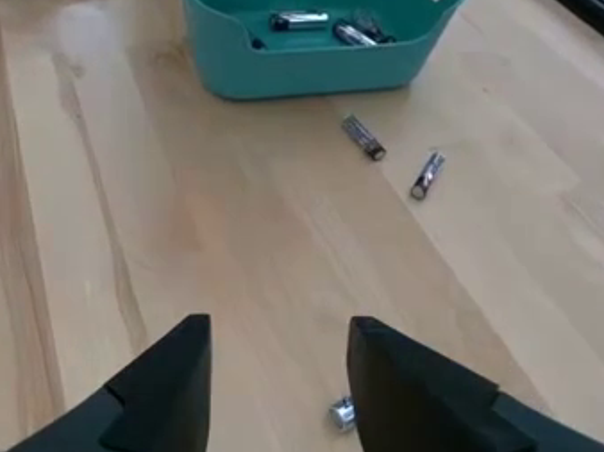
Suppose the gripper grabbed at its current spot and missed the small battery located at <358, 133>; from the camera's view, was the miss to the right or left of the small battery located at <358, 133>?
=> left
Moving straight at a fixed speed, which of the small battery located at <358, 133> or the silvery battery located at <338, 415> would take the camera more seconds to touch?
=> the small battery
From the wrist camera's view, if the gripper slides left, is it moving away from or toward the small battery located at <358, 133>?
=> away from
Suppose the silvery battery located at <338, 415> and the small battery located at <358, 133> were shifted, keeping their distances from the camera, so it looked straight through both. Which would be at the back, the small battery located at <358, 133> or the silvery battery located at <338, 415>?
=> the small battery
